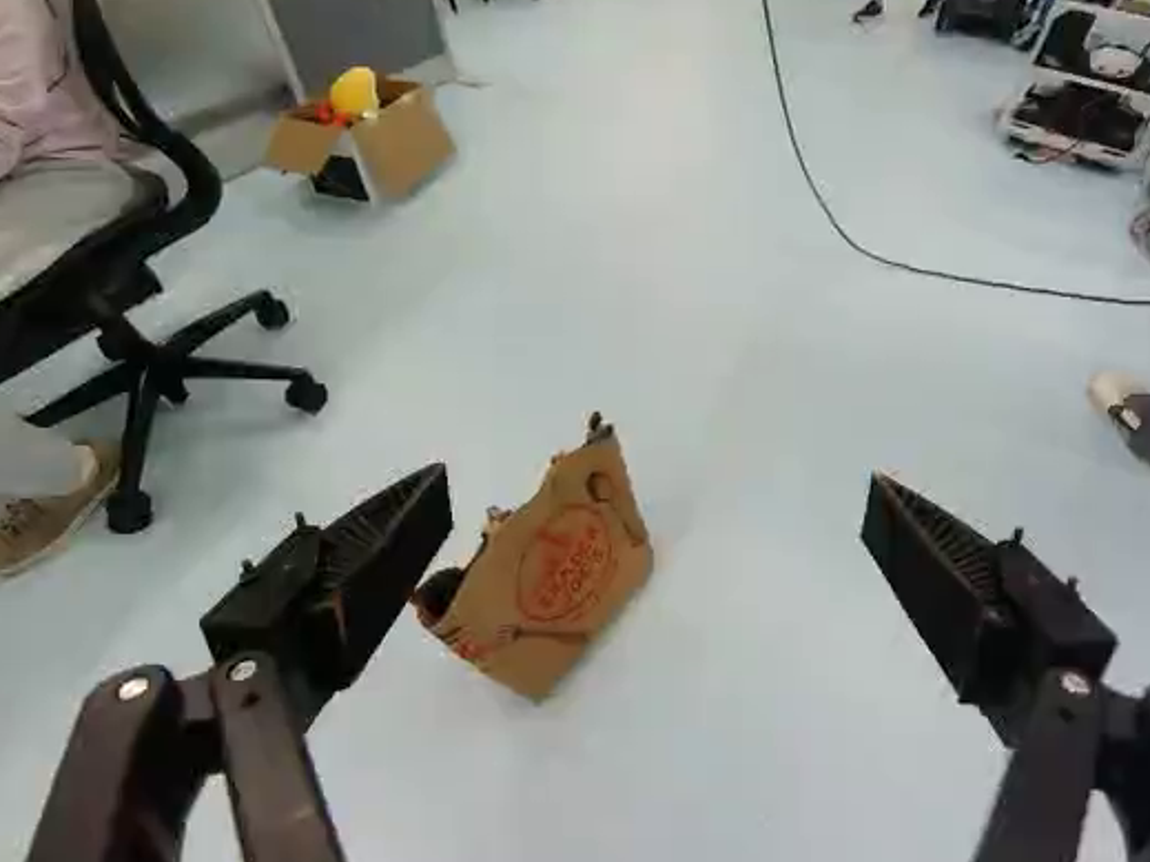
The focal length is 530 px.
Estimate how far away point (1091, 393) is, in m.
1.393
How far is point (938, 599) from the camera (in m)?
0.135
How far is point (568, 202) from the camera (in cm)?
199.0
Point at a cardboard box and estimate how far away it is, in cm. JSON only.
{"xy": [561, 563], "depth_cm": 81.2}
